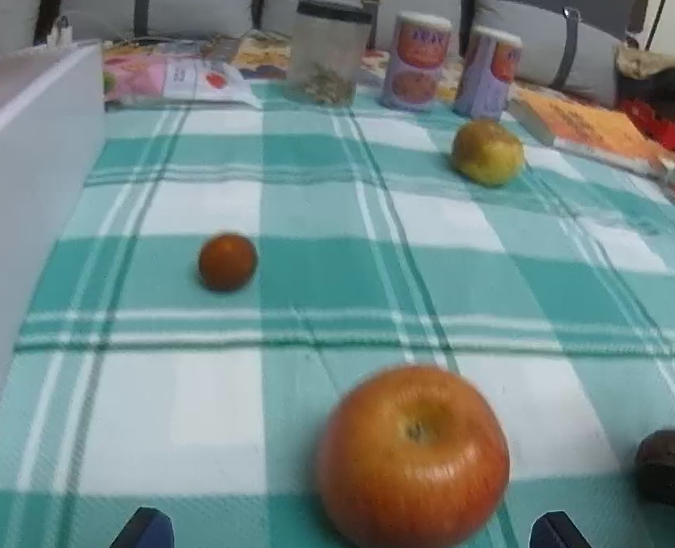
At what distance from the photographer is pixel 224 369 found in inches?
8.53

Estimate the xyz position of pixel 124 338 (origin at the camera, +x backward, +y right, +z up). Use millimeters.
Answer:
(-225, -104, -28)

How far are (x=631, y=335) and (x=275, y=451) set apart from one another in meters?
0.24

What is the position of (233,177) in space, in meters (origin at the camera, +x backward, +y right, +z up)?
(-0.368, -0.078, 0.075)

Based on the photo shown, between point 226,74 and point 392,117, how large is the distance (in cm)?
20.2

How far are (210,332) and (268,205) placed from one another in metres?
0.13

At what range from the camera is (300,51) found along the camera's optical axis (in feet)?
1.70

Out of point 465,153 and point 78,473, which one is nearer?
point 78,473

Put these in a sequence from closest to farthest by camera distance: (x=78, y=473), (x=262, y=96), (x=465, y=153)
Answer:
(x=78, y=473)
(x=465, y=153)
(x=262, y=96)

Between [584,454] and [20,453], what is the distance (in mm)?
255

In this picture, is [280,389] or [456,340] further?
[456,340]

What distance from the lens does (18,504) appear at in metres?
0.15

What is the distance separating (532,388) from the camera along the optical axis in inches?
9.16

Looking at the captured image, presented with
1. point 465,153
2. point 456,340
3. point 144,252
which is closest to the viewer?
point 456,340

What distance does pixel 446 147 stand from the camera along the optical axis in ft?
1.58

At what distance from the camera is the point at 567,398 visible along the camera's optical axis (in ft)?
0.76

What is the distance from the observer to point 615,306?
1.014ft

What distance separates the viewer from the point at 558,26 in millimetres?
1240

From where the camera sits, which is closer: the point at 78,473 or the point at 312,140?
the point at 78,473

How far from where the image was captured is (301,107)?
0.52 m

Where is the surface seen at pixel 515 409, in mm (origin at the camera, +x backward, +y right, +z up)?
(-220, 86, -63)

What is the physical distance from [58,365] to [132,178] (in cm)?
19.3

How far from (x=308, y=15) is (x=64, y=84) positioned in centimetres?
29.8
